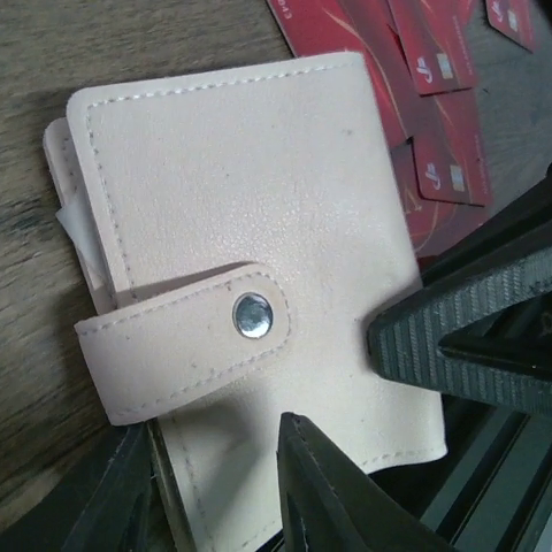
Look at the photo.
If a depth map placed the red card @ (x=510, y=17) at the distance where the metal snap @ (x=251, y=311) really is, would the mapped distance for the red card @ (x=510, y=17) be too high or too low? too low
In a left-right mirrored copy of the photo, which side of the metal snap @ (x=251, y=311) is the red card @ (x=510, y=17) on, left or right? left
If the lens is focused on the metal snap @ (x=251, y=311), should I tell the photographer to turn the focus farther or nearer to sharpen the red card @ (x=510, y=17)? farther
Taking the top-left corner as the origin, which would have the maximum y pixel coordinate, the red card @ (x=510, y=17) or the metal snap @ (x=251, y=311)? the metal snap
Measured horizontally, which is nearer the left border of the photo: the metal snap @ (x=251, y=311) or the red card @ (x=510, y=17)? the metal snap
